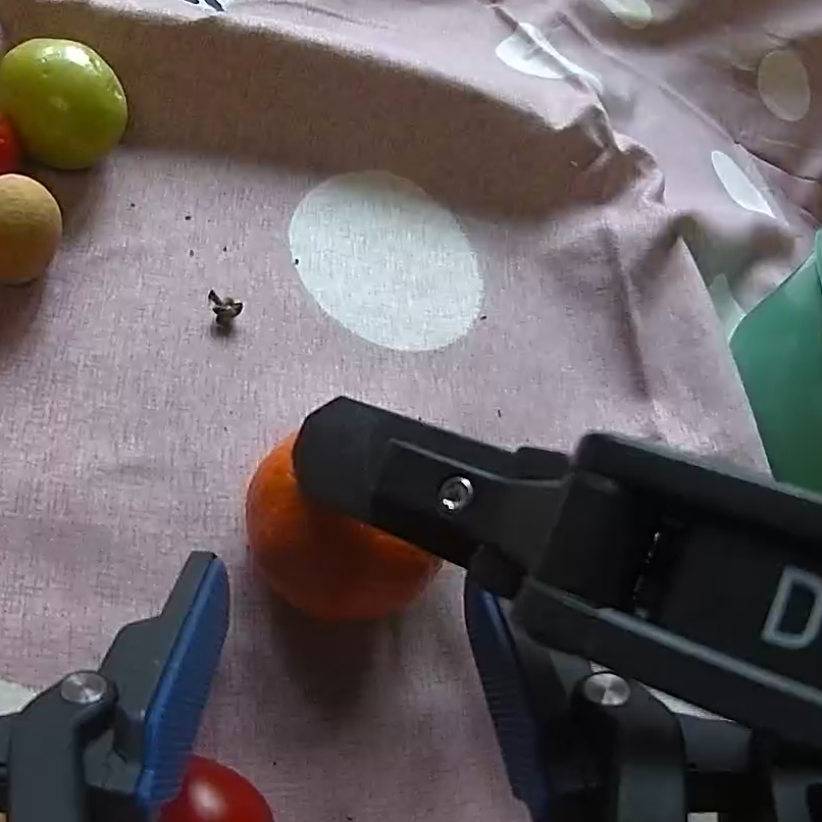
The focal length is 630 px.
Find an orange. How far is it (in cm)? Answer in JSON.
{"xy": [317, 557], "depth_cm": 11.1}
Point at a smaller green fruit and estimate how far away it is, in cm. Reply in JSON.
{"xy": [62, 97], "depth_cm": 13.8}
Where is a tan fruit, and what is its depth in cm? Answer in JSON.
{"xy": [11, 235], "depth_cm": 12.5}
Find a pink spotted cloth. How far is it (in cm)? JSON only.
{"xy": [499, 92], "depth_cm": 20.8}
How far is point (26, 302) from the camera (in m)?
0.14
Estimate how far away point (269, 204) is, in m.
0.18
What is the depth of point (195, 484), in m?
0.14
